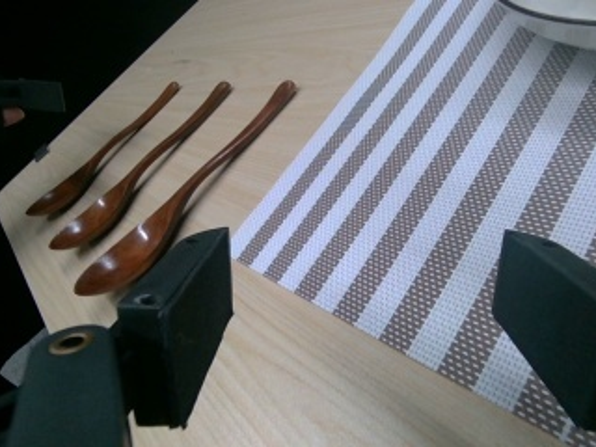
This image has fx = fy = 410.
[request] Tell me how far into the scene point <252, 423> sits, measured from the camera.
A. 41.3 cm B. 14.2 cm C. 20.2 cm D. 28.9 cm
[reply] B
[request] Using depth, how far is point <19, 97> from point <272, 248>?
A. 29.8 cm B. 61.6 cm
[reply] A
[request] How do point <272, 248> and point <127, 369> compare, which is closer to the camera?
A. point <272, 248> B. point <127, 369>
[reply] B
[request] I'm wondering how far point <189, 153> is from point <593, 406>.
A. 29.0 cm B. 14.4 cm
[reply] A
[request] How far apart are point <252, 423> and point <224, 233> in real space, point to point?
A. 8.1 cm B. 4.2 cm
[reply] A
[request] What is the depth value of point <19, 97>?
A. 22.1 cm B. 56.4 cm C. 35.3 cm
[reply] C
